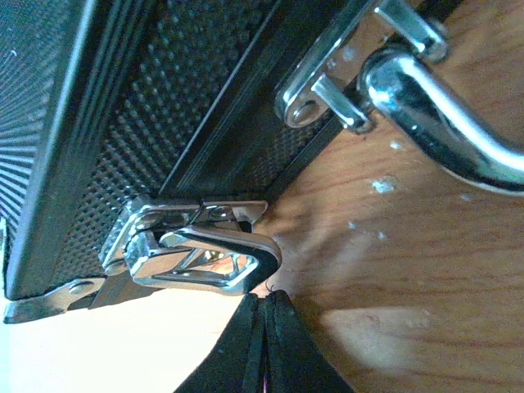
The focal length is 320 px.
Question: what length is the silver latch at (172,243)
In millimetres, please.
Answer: 41 millimetres.

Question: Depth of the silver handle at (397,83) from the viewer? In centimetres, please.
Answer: 5.1 centimetres.

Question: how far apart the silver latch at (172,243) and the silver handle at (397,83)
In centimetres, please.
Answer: 5.3 centimetres.

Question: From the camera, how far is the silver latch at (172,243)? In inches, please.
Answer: 2.7 inches.

